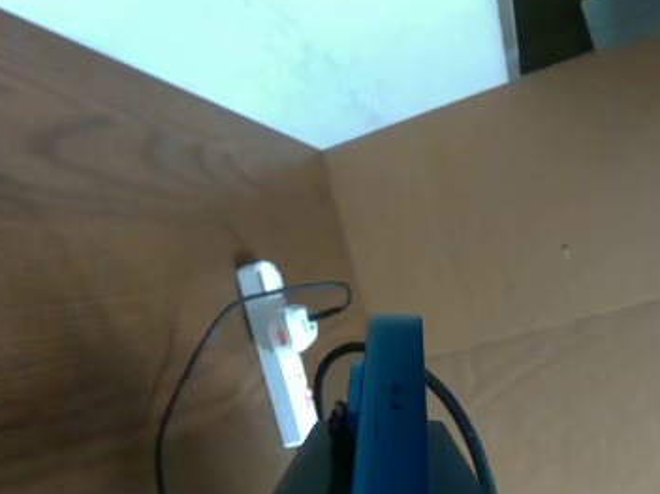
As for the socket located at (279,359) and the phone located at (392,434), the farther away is the socket.
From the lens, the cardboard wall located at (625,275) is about nine hundred twenty-one millimetres away.
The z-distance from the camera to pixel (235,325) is six hundred sixty-six millimetres.
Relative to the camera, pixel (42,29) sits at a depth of five hundred eight millimetres.
